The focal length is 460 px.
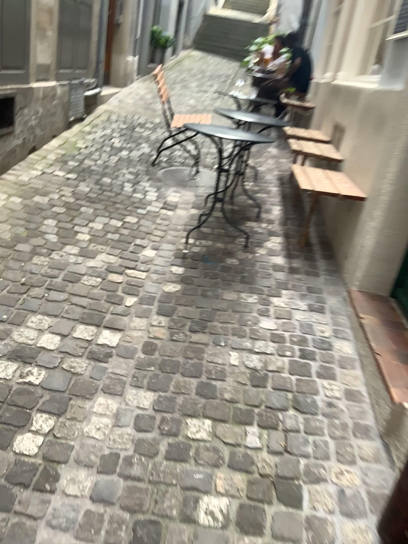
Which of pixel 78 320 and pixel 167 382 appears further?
pixel 78 320

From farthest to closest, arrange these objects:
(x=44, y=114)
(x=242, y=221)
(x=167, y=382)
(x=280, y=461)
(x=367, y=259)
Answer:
(x=44, y=114)
(x=242, y=221)
(x=367, y=259)
(x=167, y=382)
(x=280, y=461)

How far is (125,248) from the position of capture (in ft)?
9.43

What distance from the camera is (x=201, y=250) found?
3.01 m

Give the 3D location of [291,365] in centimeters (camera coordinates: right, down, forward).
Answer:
(40, 46, 210)

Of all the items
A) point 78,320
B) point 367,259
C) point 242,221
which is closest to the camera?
point 78,320

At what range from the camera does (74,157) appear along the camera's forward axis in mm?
4074

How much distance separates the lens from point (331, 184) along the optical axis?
2.82 metres

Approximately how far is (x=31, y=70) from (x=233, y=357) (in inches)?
115

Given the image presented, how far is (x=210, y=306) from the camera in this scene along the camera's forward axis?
97.0 inches

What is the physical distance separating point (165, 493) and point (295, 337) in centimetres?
105

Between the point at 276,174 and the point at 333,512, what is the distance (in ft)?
11.7

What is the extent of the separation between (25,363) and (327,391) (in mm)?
1284

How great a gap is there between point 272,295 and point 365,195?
0.86 metres

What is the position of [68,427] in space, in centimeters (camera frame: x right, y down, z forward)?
(-49, 59, 167)

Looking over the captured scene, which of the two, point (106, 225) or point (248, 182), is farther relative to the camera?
point (248, 182)

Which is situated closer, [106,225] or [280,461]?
[280,461]

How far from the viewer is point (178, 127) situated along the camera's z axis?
14.6ft

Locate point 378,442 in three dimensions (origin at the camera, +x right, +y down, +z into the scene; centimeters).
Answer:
(67, 68, 175)

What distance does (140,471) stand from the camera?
155 centimetres

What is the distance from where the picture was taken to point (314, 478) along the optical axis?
1.59 metres

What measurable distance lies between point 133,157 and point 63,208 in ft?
4.66

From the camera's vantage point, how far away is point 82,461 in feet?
5.12
